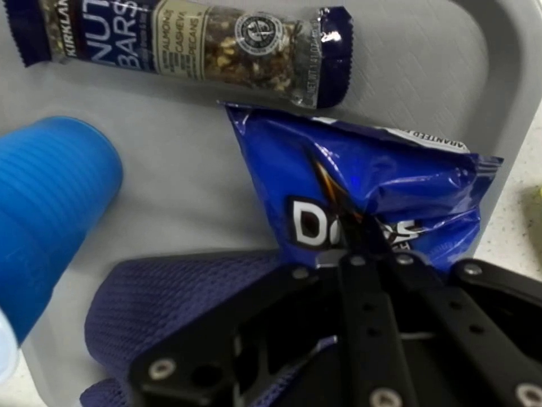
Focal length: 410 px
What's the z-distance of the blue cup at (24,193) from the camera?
about 17.3 centimetres
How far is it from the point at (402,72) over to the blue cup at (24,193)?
about 17.6 centimetres
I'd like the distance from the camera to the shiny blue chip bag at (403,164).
about 15.6 centimetres
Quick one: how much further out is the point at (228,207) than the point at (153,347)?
about 16.0 centimetres
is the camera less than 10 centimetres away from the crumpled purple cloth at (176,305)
no
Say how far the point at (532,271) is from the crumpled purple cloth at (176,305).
about 21.5 centimetres
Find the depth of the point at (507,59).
about 17.7 centimetres
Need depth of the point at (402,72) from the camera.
about 19.5 centimetres
